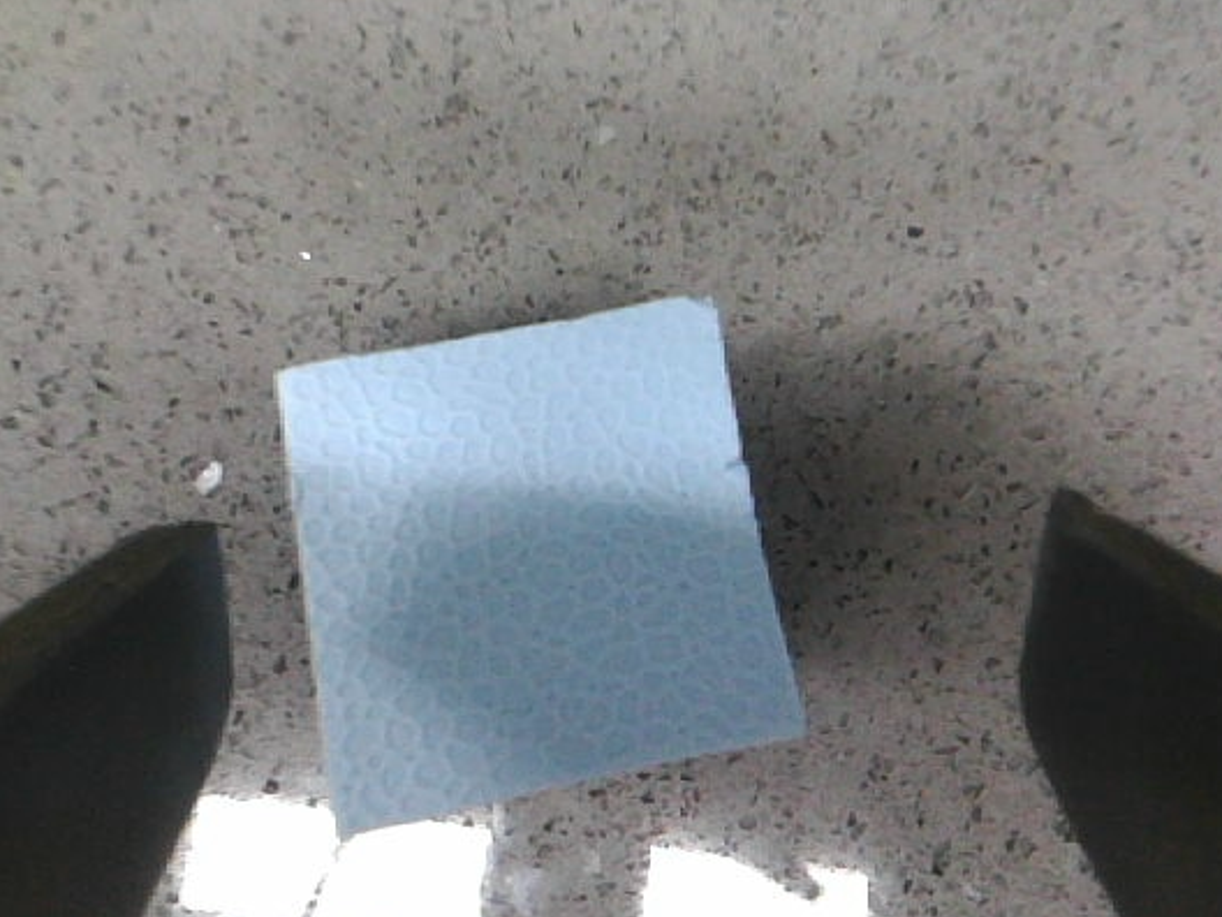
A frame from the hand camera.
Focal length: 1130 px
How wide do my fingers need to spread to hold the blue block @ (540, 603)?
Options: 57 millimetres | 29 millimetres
57 millimetres

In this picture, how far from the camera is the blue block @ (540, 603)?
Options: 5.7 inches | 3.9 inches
5.7 inches

